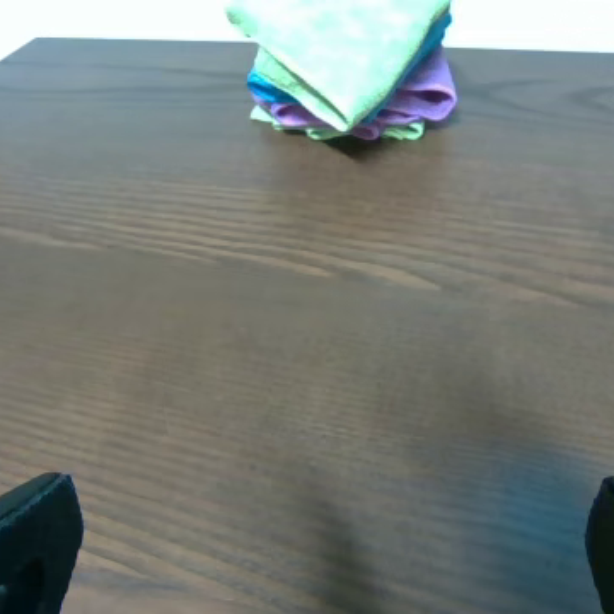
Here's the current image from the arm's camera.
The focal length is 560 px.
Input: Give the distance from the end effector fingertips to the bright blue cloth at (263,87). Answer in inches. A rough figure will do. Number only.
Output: 15
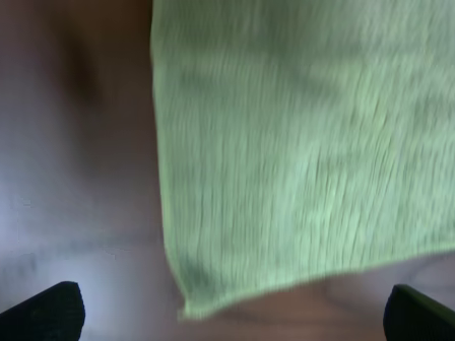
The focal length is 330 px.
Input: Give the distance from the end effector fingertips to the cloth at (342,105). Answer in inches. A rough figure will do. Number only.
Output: 6
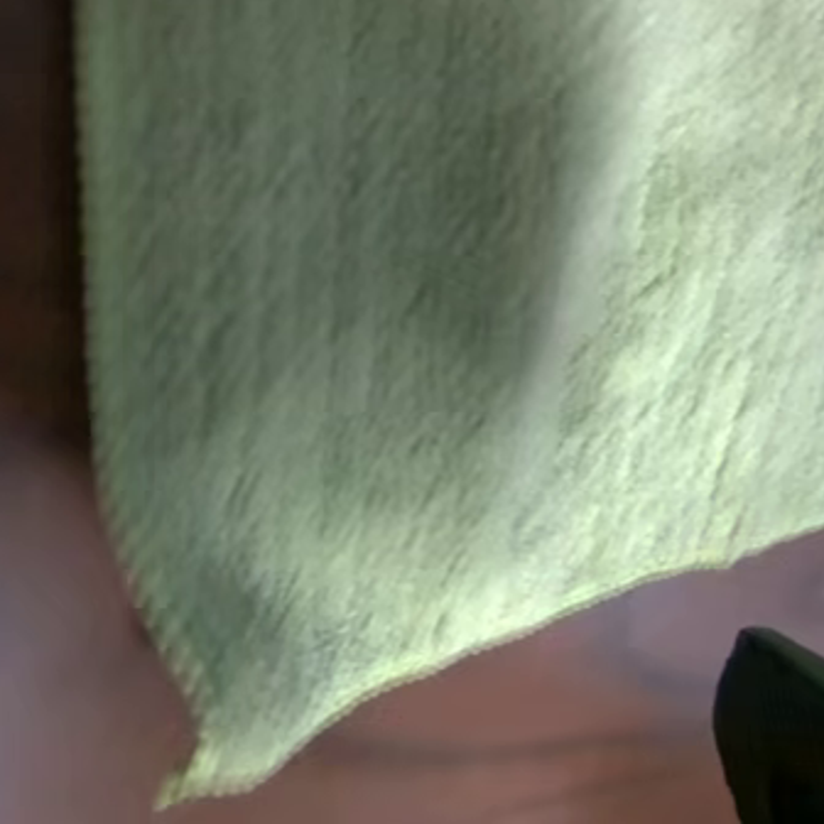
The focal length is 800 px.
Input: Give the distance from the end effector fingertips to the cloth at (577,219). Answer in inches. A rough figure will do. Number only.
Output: 3
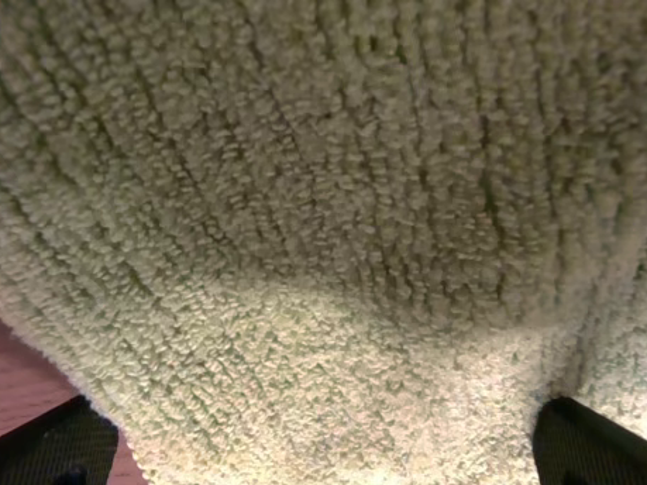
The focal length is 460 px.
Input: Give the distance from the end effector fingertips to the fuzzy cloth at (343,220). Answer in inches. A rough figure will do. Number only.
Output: 2
